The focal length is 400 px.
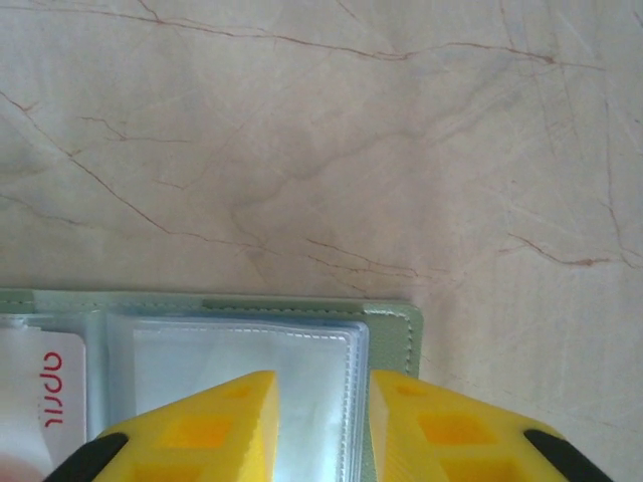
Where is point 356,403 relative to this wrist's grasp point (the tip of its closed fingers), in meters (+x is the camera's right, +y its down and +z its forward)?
(0.009, 0.008, 0.012)

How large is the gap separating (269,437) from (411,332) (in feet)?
0.156

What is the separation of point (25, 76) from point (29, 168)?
22mm

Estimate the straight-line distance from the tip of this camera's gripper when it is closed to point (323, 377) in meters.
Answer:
0.009

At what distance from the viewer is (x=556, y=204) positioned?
10.4 centimetres

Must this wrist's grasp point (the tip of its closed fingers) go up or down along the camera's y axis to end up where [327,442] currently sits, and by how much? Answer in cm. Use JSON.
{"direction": "down", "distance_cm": 1.8}

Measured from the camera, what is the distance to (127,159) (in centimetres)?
9.9

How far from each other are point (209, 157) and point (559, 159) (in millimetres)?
90

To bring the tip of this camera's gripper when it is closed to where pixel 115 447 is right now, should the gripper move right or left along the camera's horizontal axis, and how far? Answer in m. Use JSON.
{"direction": "left", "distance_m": 0.033}

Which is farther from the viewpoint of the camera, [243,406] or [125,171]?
[125,171]

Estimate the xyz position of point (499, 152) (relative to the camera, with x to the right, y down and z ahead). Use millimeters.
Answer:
(47, -23, 101)

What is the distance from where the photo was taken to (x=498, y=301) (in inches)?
4.26

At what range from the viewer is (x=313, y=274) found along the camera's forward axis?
10.6cm

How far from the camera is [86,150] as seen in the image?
0.098m

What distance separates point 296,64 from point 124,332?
8.0cm

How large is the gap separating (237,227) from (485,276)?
2.68 inches

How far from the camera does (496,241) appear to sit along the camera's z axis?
0.105 metres

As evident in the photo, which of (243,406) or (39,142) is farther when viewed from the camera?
(39,142)

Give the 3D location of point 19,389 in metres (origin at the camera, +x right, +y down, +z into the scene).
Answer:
(-0.075, 0.037, 0.099)

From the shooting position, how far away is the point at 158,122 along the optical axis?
98 mm

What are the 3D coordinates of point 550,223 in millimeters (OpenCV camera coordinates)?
(62, -5, 105)

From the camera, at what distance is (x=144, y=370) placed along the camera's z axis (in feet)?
0.325

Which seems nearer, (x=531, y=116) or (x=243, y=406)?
(x=243, y=406)

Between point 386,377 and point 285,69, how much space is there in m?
0.076

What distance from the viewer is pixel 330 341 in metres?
0.101
